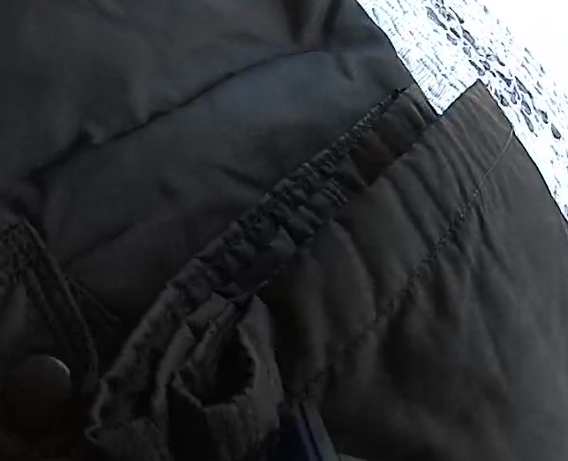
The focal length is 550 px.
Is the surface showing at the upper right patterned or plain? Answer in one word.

Patterned

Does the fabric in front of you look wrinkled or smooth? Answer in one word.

Wrinkled

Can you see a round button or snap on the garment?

Yes, there is a round button or snap near the lower left.

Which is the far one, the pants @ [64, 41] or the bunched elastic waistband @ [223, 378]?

pants

